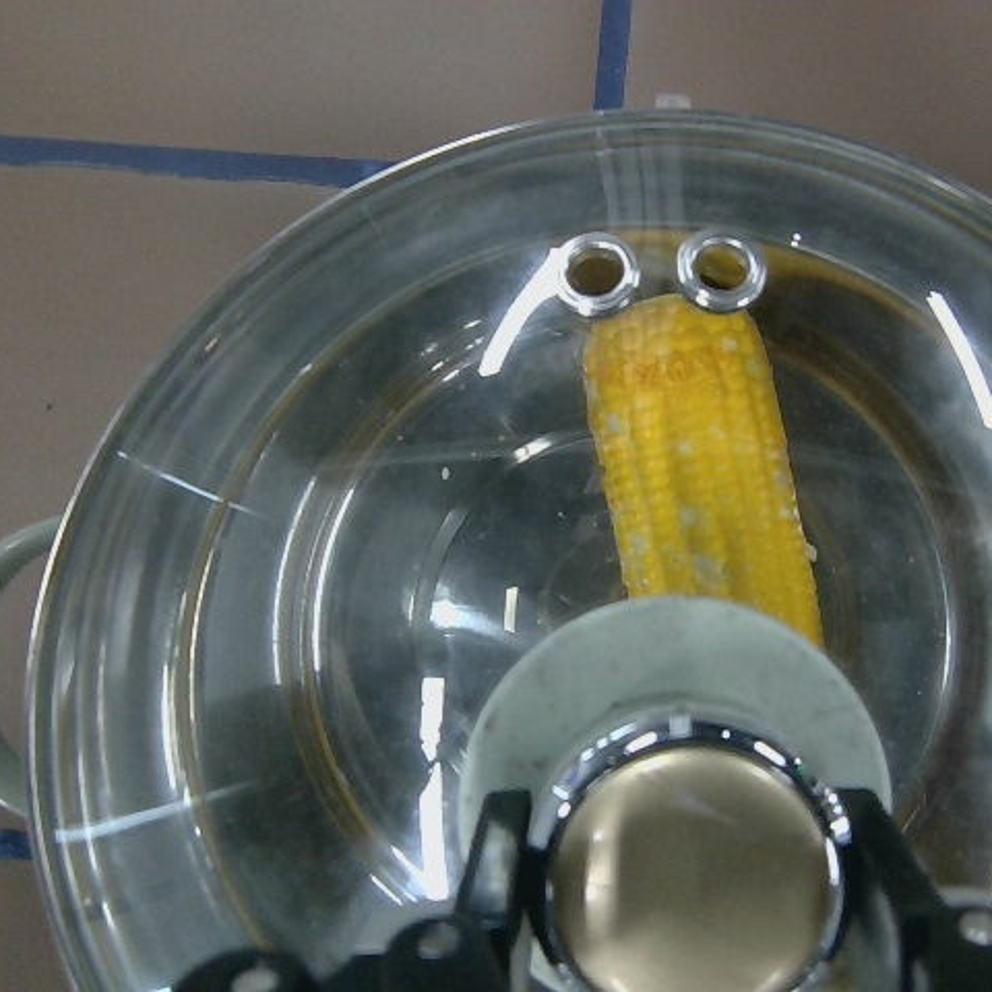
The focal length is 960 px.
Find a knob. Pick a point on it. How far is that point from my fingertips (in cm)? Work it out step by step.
Where the fingertips would meet: pixel (678, 842), depth: about 16.0 cm
Knob: pixel (687, 871), depth: about 12.7 cm
Forward = object depth - fingertip depth = 12.7 - 16.0 = -3.3 cm
Right of the fingertips: about -0.1 cm
Down from the fingertips: about -0.8 cm
Distance = sqrt(forward^2 + right^2 + down^2) = sqrt((-3.3)^2 + (-0.1)^2 + (-0.8)^2) = 3.4 cm
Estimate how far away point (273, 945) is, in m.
0.21
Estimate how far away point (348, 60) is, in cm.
32.4
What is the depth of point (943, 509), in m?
0.26
